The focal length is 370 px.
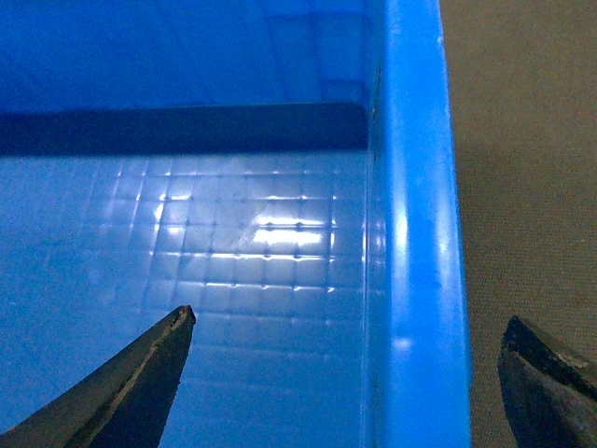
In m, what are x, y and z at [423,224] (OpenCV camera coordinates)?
(0.026, -0.002, 0.081)

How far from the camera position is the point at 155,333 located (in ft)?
0.289

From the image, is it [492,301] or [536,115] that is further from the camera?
[536,115]

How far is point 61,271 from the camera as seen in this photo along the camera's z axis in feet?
0.886

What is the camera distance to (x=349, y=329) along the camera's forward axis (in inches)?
8.94

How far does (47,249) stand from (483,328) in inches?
12.19

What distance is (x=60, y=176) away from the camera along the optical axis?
30.2 cm

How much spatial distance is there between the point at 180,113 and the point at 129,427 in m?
0.276

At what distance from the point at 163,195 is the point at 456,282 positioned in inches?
9.62

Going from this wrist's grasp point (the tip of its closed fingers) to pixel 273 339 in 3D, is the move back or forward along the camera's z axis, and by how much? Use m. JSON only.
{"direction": "forward", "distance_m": 0.130}

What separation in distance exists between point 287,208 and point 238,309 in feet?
0.251

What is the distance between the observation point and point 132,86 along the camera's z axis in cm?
28.7

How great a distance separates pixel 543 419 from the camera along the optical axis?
0.268ft

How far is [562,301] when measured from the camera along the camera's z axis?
0.223 metres

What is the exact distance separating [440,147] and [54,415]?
0.308 ft

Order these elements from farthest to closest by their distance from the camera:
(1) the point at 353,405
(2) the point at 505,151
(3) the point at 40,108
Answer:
(3) the point at 40,108 > (2) the point at 505,151 > (1) the point at 353,405

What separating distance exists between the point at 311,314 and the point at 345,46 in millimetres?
169

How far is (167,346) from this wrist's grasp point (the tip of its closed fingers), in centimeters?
4.4

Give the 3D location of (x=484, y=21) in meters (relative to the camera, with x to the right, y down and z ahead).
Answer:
(0.154, -0.181, 0.318)

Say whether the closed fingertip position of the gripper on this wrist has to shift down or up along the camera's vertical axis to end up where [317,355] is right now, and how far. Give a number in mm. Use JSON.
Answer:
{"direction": "down", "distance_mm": 52}

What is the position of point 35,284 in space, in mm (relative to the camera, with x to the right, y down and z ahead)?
(-196, 38, 269)

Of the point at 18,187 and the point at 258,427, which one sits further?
the point at 18,187

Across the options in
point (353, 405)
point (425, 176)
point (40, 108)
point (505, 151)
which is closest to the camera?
point (425, 176)

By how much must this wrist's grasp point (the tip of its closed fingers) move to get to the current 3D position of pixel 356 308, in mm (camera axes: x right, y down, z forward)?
(23, 25, 130)

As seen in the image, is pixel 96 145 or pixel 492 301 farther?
pixel 96 145

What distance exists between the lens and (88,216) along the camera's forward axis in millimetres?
285

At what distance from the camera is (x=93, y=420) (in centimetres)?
6.5
